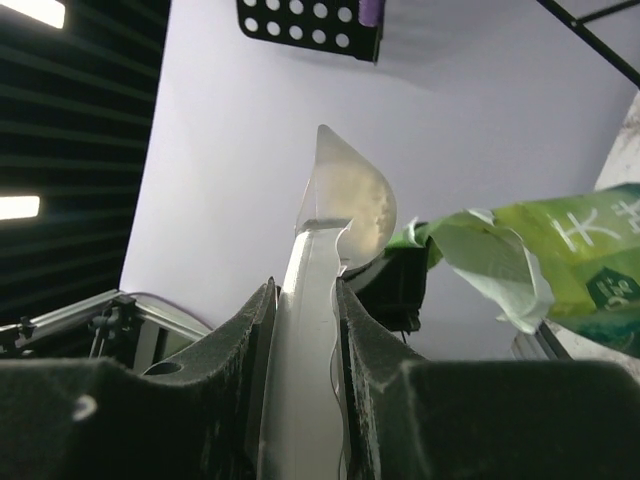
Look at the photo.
Seen from the camera, which is farther off, the point at (90, 222) or the point at (400, 328)?
The point at (90, 222)

Seen from the camera, which is farther off, the point at (392, 84) or the point at (105, 232)?
The point at (105, 232)

Seen from the camera, which is farther off, the point at (369, 195) or the point at (180, 362)?
The point at (369, 195)

Please estimate how far the point at (392, 84) lies from the point at (180, 362). Use centimetres.
76.5 cm

Report the point-to-point distance between the point at (90, 222) and the point at (105, 232). Use centimetres.
12.3 cm

Give me the range from the camera to the point at (8, 297). Use centimetres.
179.8 cm

Based on this photo, what's the distance between the point at (400, 328) and the point at (8, 297)? Use centimetres.
208.9 cm

